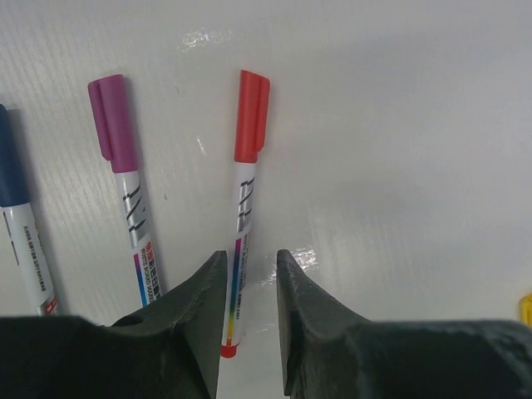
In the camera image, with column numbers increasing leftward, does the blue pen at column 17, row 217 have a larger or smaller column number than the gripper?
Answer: larger
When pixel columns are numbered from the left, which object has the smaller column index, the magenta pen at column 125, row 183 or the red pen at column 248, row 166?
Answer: the magenta pen
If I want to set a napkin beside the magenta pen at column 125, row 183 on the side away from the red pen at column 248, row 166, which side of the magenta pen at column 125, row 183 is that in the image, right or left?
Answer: left
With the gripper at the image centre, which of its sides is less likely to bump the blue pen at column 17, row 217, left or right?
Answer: right
